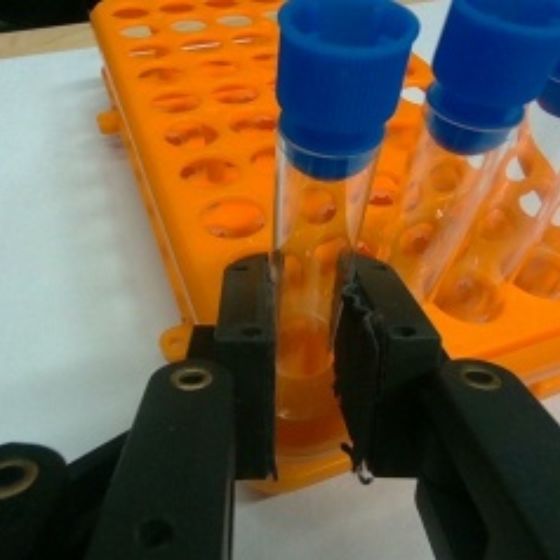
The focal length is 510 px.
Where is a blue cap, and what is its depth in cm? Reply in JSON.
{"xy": [335, 85], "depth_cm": 5.0}
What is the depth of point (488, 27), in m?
0.061
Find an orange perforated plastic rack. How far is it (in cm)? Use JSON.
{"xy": [189, 52], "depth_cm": 21.4}
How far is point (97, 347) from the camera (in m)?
0.173
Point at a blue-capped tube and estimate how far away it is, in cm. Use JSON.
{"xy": [361, 52], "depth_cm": 4.8}
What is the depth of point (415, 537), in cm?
13.2
